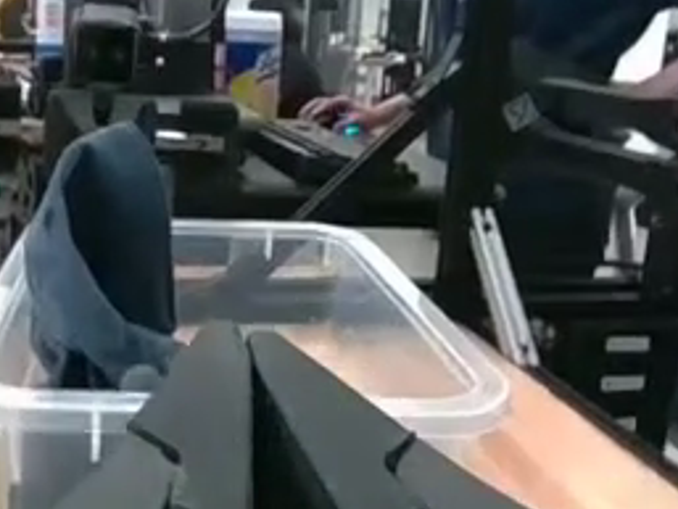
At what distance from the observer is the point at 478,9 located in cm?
75.7

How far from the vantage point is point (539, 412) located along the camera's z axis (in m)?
0.52

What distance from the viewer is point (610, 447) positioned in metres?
0.49

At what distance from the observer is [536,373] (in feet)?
1.87

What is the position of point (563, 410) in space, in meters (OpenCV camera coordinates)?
(0.124, 0.088, 0.525)

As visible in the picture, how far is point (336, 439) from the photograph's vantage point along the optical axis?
0.08 meters

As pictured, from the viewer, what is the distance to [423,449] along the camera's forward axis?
0.08 meters

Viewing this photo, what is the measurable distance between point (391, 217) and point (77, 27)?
0.41 metres

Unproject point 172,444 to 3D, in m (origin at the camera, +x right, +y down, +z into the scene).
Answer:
(-0.014, 0.016, 0.072)

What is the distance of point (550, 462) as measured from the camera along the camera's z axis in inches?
18.43

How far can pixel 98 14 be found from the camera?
535mm

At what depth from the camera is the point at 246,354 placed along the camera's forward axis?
96 millimetres

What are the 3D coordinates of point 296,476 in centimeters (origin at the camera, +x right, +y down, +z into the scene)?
(-0.4, 2.0, 7.9)

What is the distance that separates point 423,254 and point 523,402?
26.4 cm
